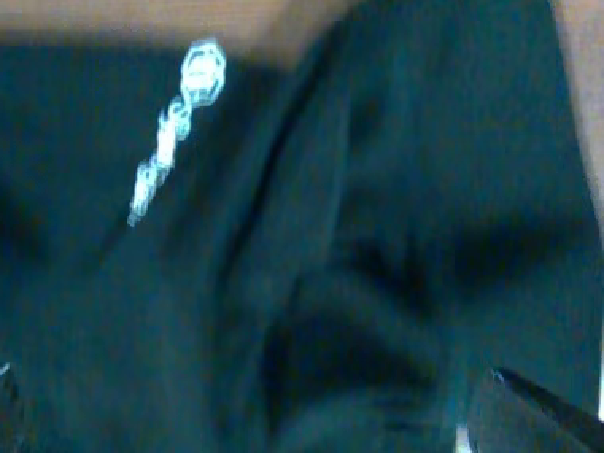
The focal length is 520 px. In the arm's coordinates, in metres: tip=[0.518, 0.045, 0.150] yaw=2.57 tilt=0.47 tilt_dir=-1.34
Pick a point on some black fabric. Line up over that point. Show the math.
Black fabric: pixel (248, 340)
Where the gripper would land: (363, 247)
Gap right in the image ≈ -0.056 m
Gap up in the image ≈ -0.052 m
Image right, in the arm's axes = (cos(yaw), sin(yaw)) = (cos(2.57), sin(2.57)) = (-0.841, 0.541)
Image up, in the arm's axes = (-sin(yaw), cos(yaw)) = (-0.541, -0.841)
Move = gap right × image right + gap up × image up = -0.056 × (-0.841, 0.541) + (-0.052) × (-0.541, -0.841) = (0.075, 0.013) m
Target = tip + move = (0.518, 0.045) + (0.075, 0.013) = (0.593, 0.058) m
Distance to move = √(0.075² + 0.013²) = 0.076 m
Lined up already (within 0.02 m)? 0.076 ≥ 0.02, so no
